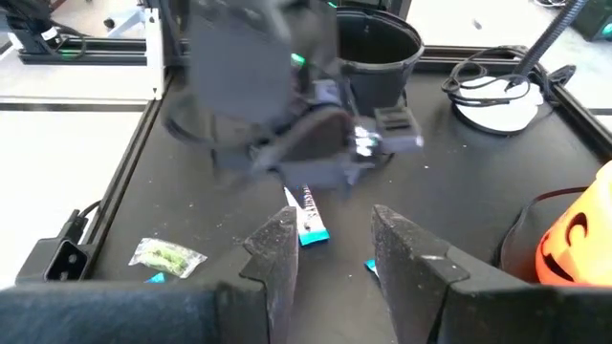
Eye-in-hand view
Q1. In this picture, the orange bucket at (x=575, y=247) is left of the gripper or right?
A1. right

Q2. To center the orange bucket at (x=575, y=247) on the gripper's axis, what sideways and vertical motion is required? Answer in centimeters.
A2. right: 23.1; down: 10.7

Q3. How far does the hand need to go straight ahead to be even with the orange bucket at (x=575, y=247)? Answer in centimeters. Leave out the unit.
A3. 13.9

